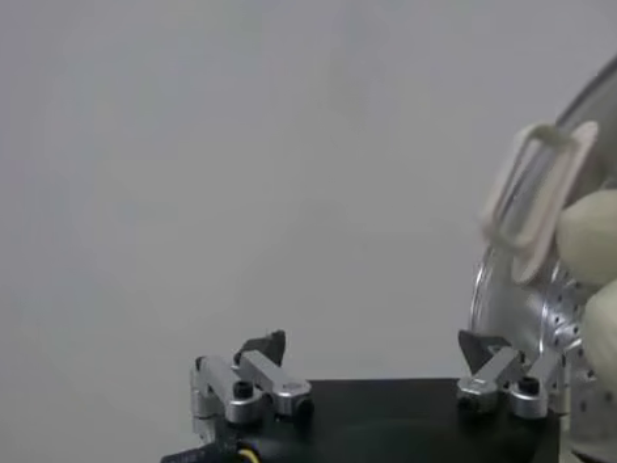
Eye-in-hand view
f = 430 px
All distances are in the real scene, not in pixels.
range the spot at pixel column 298, row 45 to the spot at pixel column 411, row 363: 445 mm
the spot at pixel column 409, row 357 z-depth: 555 mm
the spot at pixel column 174, row 362 distance from viewpoint: 574 mm
the spot at pixel column 189, row 101 range from camera: 579 mm
estimated depth of the spot at pixel column 411, row 363: 555 mm
measured depth of the spot at pixel column 20, row 325: 587 mm
